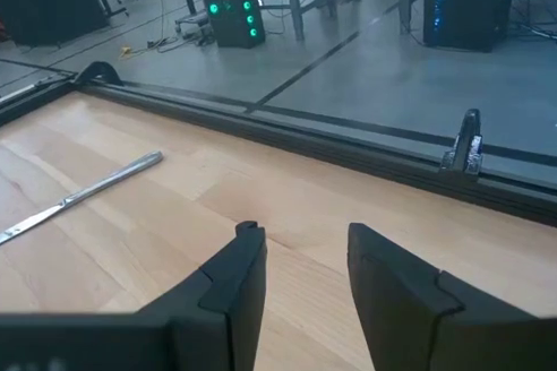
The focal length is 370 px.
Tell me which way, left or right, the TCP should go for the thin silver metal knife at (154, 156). Left
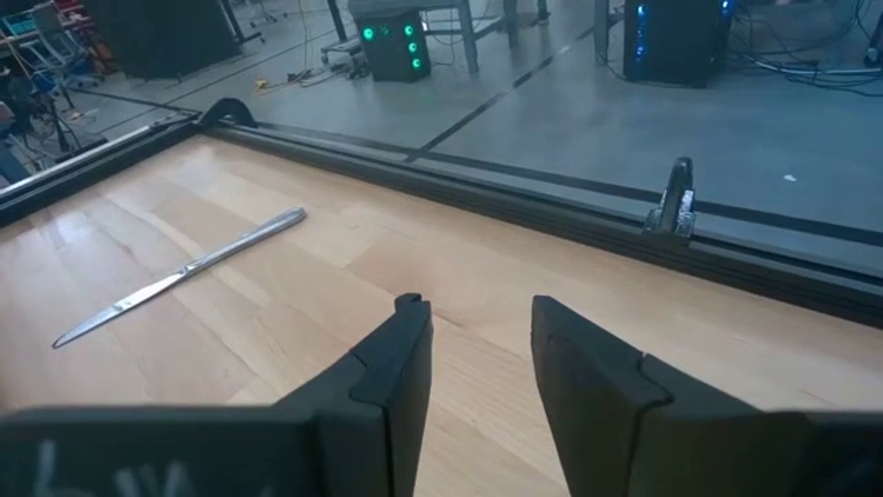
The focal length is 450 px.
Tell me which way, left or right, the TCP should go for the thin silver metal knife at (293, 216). Left
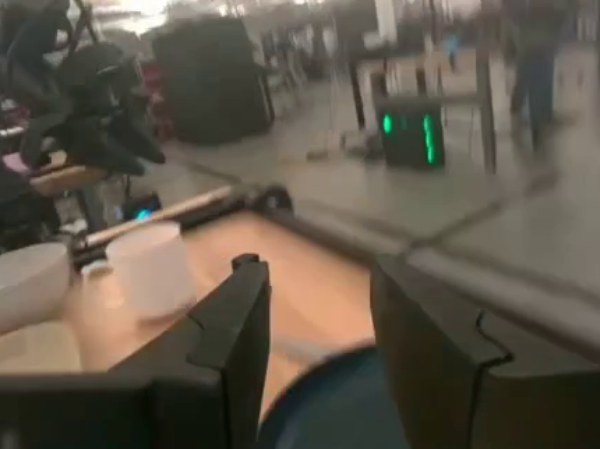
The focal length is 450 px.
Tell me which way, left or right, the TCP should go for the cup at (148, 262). Left
